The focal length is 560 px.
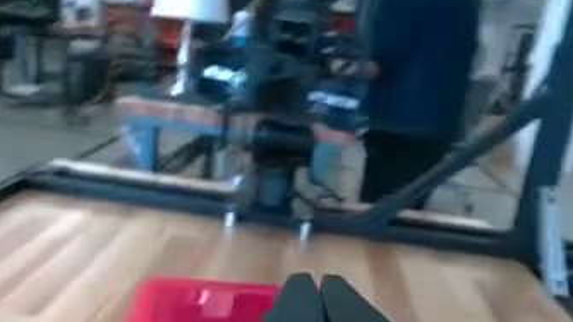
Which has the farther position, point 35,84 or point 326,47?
point 35,84

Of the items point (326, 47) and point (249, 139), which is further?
point (249, 139)

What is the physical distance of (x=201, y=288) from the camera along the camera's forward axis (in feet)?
1.54

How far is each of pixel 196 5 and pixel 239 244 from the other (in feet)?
4.58

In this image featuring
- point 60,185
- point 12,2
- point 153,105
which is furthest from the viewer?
point 12,2

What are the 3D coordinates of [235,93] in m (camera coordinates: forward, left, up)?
(0.608, 0.055, 0.072)

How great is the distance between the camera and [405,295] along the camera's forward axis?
62.8cm

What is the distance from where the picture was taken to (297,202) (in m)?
0.81

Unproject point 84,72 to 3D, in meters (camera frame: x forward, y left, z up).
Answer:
(4.458, 1.606, 0.697)

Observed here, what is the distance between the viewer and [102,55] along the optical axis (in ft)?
14.62

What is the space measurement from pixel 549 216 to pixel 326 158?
30.2 cm

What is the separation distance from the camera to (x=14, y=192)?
77.7 cm

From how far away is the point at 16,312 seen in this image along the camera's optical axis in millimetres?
479

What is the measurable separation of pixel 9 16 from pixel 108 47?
79.8 centimetres

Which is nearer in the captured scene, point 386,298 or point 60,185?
point 386,298

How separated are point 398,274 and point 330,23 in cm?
31.5

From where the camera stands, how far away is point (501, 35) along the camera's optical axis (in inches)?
166.29

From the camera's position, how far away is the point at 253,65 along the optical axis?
60.5 centimetres

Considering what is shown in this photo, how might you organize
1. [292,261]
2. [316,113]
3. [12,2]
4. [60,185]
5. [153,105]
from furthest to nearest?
[12,2], [153,105], [60,185], [292,261], [316,113]

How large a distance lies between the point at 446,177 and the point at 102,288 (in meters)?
0.46

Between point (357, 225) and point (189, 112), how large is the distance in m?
1.14

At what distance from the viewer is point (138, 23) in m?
4.58

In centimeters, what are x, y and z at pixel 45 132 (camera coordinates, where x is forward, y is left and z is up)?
(423.8, 184.5, 21.3)
